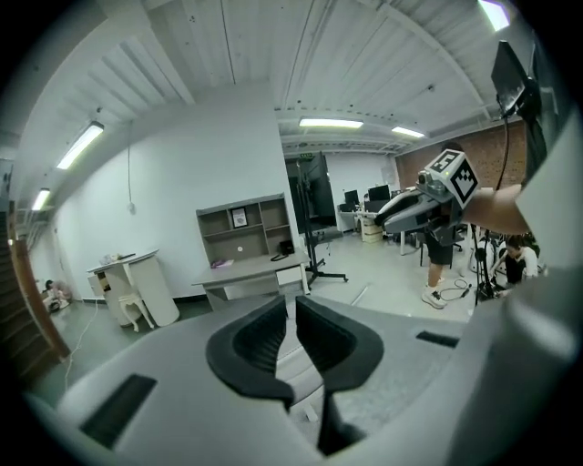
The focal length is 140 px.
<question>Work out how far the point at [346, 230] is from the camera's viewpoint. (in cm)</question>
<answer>416.4 centimetres</answer>
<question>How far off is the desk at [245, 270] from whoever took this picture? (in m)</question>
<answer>1.103 metres</answer>
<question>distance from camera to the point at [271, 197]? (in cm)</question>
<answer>133.8 centimetres</answer>
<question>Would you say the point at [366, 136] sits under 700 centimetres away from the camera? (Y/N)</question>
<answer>Y</answer>
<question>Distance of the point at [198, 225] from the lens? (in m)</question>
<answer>1.199 metres</answer>
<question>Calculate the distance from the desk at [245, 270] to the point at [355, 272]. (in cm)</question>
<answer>165.7 centimetres</answer>
